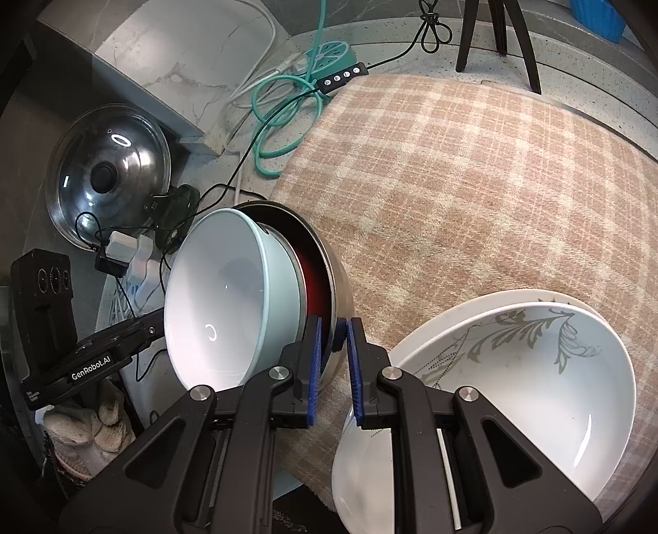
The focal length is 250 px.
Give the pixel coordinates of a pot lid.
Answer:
(107, 173)

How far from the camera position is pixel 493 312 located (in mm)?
92

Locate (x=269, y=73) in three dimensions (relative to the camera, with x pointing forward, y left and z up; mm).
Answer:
(354, 109, 333)

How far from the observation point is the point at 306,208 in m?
0.23

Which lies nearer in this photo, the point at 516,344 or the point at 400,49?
the point at 516,344

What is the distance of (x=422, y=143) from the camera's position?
191 mm

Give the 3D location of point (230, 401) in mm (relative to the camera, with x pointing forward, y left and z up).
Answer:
(67, 32, -45)

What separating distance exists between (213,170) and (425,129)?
1.160 ft

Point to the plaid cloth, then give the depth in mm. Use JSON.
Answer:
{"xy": [473, 185], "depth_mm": 163}

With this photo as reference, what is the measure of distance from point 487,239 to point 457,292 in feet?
0.14

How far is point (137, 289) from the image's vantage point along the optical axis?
367 millimetres

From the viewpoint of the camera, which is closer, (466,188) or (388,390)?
(388,390)

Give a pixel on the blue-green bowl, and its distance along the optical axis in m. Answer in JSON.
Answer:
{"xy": [222, 300], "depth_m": 0.151}

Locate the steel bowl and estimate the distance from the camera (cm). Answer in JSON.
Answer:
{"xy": [337, 279], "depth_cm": 12.5}

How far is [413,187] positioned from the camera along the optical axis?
0.608 feet

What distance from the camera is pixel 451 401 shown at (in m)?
0.07

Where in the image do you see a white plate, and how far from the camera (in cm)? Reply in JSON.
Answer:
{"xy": [436, 325], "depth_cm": 12.4}

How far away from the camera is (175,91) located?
28.5 cm

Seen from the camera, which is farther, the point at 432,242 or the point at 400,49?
the point at 400,49

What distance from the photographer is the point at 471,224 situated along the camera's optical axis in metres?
0.16

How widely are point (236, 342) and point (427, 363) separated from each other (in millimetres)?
108

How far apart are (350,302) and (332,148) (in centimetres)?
16.3
